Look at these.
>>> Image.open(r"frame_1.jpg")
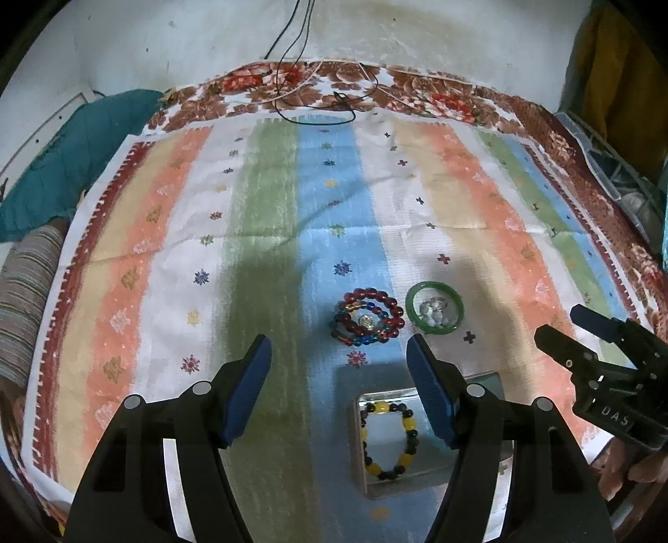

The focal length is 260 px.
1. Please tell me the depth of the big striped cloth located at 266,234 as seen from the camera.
34.5 cm.
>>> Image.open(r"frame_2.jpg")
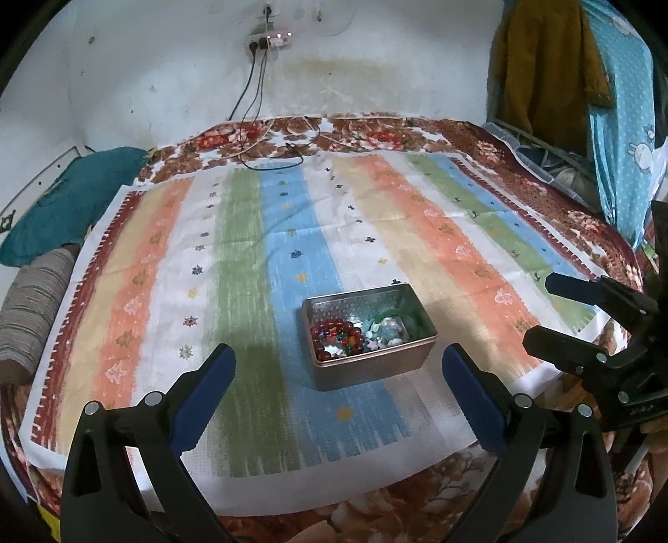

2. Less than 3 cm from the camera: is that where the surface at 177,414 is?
No.
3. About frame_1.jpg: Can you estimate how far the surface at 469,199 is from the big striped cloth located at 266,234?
35.7 cm.
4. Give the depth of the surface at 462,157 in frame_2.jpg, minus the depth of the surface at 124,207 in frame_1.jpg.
55.8 cm.
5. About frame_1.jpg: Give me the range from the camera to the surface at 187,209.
36.4 cm.
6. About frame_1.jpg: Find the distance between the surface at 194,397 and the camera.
7.0 cm.
